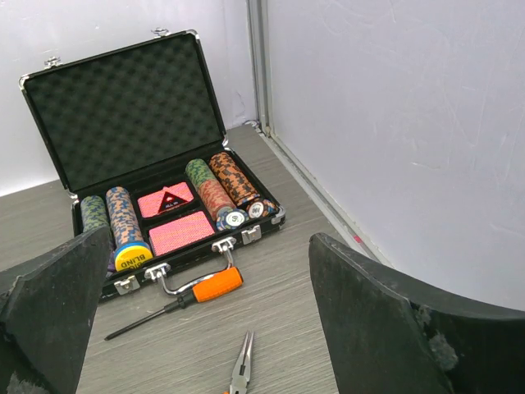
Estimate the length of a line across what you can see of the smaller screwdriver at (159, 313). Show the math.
Actual size ~ 18.3 cm
Endpoints: (107, 340), (240, 274)
Size in the image = sqrt((240 - 107)**2 + (340 - 274)**2) = 148 px
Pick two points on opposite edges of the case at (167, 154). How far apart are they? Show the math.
Actual size ~ 29.7 cm
Endpoints: (70, 194), (225, 131)
Size in the image = sqrt((225 - 70)**2 + (194 - 131)**2) = 167 px
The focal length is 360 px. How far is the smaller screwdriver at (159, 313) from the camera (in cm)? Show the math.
Depth = focal length * actual size / size in the image = 360 * 18.3 / 148 = 44.5 cm
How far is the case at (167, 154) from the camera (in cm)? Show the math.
Depth = focal length * actual size / size in the image = 360 * 29.7 / 167 = 64.0 cm
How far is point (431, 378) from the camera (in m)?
0.066
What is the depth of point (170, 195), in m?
0.606
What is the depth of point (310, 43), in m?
0.523
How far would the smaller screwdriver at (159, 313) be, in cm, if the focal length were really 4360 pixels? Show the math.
Depth = focal length * actual size / size in the image = 4360 * 18.3 / 148 = 539.1 cm
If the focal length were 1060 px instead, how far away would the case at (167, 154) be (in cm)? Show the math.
Depth = focal length * actual size / size in the image = 1060 * 29.7 / 167 = 188.5 cm
